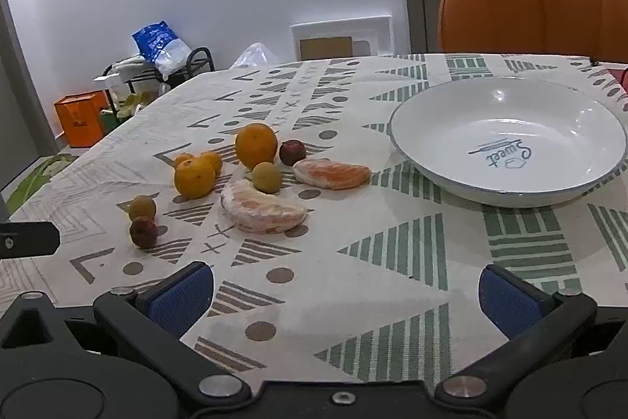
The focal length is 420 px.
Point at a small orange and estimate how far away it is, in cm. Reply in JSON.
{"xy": [255, 141], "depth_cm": 38.0}
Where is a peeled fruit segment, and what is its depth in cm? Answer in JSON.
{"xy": [255, 212], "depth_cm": 30.5}
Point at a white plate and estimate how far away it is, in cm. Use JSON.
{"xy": [500, 141], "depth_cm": 36.6}
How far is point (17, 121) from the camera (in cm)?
219.3
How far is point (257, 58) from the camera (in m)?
1.770
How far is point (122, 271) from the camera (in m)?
0.288
